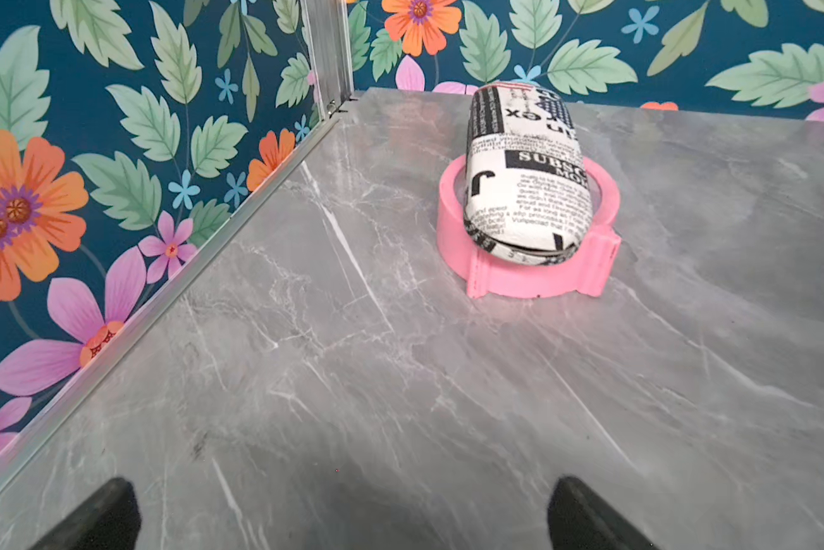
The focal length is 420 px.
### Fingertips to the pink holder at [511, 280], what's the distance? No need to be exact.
18 centimetres

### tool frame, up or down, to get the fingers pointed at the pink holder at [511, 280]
down

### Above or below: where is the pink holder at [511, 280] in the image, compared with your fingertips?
above

